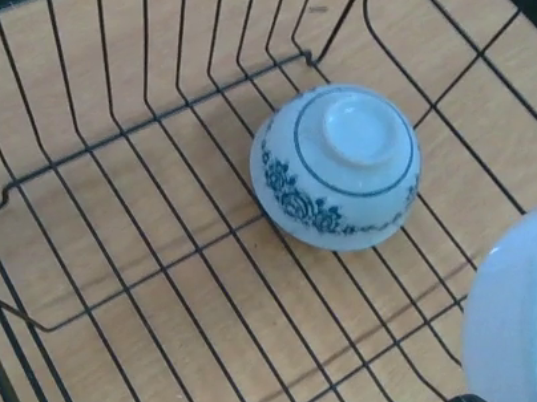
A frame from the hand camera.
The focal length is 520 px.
depth of the white bowl at <335, 158>
Answer in mm. Number only.
Answer: 310
I'm curious how wide the white bowl at <335, 158> is. Answer in mm. Number only.
Answer: 108
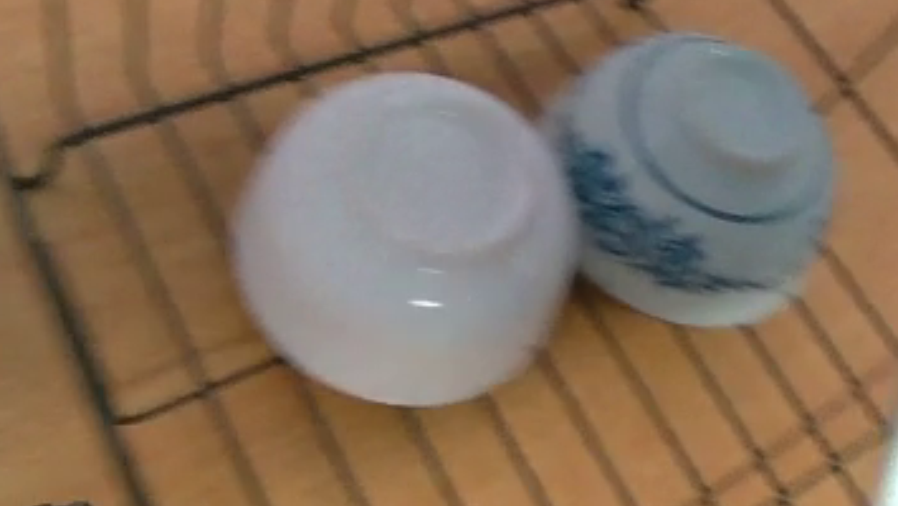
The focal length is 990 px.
depth of the white bowl at <403, 221>
Answer in mm. Number only.
Answer: 282
